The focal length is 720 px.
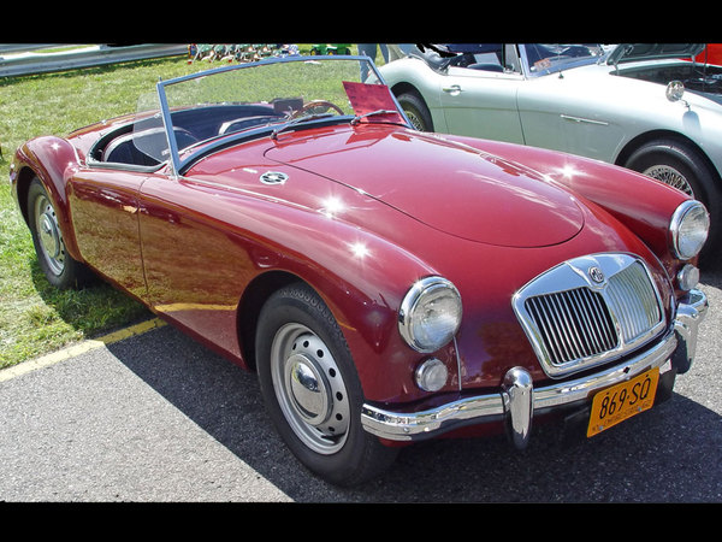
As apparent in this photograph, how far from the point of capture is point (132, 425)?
2.93m

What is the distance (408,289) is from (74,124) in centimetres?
874

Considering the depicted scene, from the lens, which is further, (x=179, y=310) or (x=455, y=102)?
(x=455, y=102)

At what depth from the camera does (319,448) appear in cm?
250

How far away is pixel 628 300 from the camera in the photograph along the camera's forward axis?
246cm

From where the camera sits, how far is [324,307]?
2283 millimetres

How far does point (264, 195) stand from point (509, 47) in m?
3.37

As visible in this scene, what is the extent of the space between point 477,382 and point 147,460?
1.31m

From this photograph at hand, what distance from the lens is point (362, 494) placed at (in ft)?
8.02

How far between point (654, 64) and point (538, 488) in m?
3.71

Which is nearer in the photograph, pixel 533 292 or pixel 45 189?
pixel 533 292

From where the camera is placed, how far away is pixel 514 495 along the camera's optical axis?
241 cm

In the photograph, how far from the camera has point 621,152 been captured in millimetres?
4605

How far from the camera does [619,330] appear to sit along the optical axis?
238cm

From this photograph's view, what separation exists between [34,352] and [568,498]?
2.68m

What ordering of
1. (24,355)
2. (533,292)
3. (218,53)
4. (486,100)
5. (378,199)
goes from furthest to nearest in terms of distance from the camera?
(218,53) → (486,100) → (24,355) → (378,199) → (533,292)

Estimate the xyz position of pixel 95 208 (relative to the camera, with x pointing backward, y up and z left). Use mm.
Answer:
(-3498, 303, 1296)

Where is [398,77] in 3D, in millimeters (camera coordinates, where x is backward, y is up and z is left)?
(-6273, 1691, -332)

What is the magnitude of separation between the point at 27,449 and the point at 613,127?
3.80 meters

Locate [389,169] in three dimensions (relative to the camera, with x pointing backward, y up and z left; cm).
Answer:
(-296, 42, -12)

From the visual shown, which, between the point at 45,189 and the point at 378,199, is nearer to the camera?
the point at 378,199

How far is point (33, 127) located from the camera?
31.4ft

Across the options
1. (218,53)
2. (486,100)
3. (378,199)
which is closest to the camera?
(378,199)
